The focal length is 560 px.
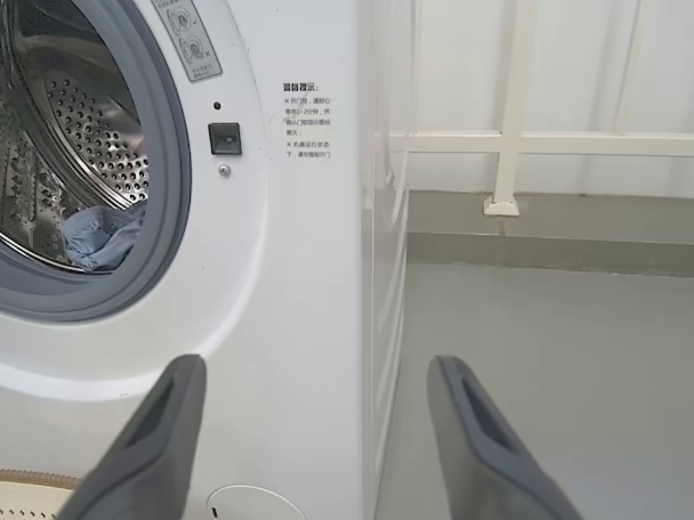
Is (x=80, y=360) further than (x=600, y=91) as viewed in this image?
No

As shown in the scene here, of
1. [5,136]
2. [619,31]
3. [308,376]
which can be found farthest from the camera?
[619,31]

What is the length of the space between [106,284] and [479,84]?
820 mm

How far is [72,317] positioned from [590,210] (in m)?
0.996

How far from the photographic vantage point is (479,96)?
3.445ft

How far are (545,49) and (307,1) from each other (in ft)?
2.730

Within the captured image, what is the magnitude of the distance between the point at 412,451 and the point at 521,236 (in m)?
0.519

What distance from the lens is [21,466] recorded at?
53.9cm

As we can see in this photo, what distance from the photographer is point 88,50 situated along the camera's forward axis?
25.79 inches

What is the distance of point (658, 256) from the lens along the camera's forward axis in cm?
103.3

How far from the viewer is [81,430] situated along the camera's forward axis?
49.3cm

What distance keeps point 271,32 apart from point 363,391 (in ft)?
0.843

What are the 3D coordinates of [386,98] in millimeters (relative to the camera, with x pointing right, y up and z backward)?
(26, 115, -404)

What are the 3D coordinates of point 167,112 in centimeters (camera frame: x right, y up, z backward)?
(-11.7, 9.6, -35.2)

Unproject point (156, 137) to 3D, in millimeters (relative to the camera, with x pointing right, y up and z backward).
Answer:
(-126, 81, -358)

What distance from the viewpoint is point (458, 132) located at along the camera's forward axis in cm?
107.7

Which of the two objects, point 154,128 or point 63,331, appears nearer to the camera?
point 154,128

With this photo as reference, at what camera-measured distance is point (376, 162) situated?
1.253ft

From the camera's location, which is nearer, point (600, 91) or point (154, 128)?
point (154, 128)

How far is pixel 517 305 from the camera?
0.982 meters

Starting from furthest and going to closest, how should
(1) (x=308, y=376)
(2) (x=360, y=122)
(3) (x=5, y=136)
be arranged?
1. (3) (x=5, y=136)
2. (1) (x=308, y=376)
3. (2) (x=360, y=122)

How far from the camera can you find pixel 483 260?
3.574 feet

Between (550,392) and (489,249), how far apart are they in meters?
0.347
